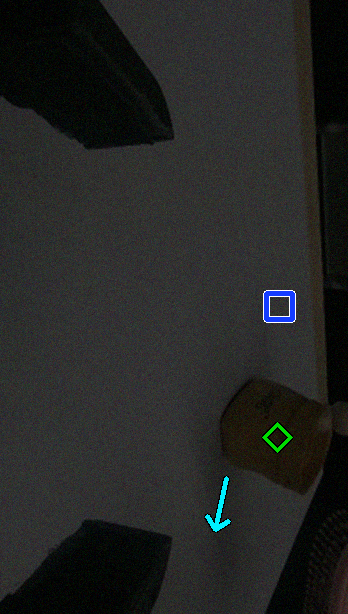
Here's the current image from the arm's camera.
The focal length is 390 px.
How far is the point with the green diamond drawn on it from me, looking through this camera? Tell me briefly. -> 31.2 cm.
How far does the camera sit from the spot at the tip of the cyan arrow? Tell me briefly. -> It's roughly 38.5 cm from the lens.
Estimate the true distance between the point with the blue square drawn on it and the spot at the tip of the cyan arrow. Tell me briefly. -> roughly 23.5 cm
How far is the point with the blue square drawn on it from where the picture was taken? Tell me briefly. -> Around 40.9 cm.
